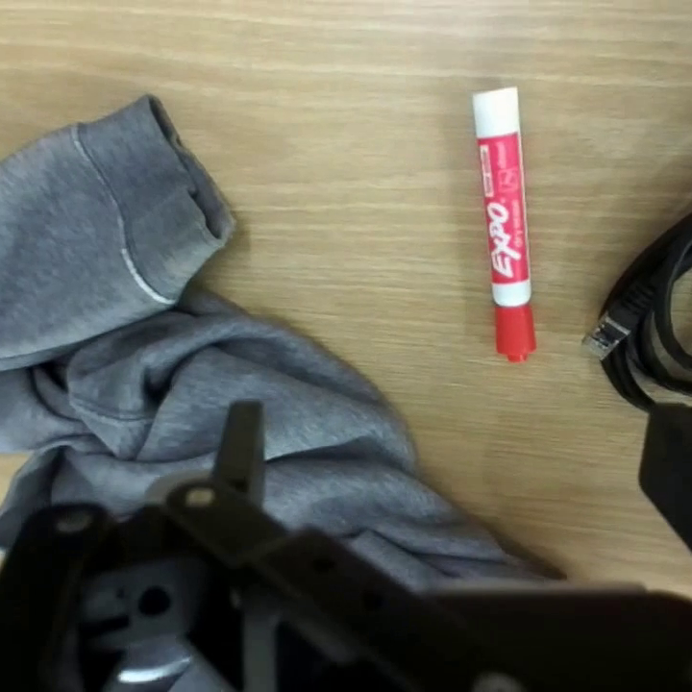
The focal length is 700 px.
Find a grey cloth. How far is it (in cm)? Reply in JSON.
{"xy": [16, 315], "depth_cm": 34.2}
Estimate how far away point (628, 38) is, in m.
0.283
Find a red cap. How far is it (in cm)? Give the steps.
Position in the image: (516, 323)
Opposite edges: (513, 307), (517, 361)
Apparent size = √((517 − 513)² + (361 − 307)²) = 54 px
Physical size ≈ 2.6 cm
Distance from the camera = focal length × physical size ÷ apparent size = 700 × 2.6 ÷ 54 = 33.7 cm
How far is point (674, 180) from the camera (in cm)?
29.7
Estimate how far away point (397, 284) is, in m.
0.339
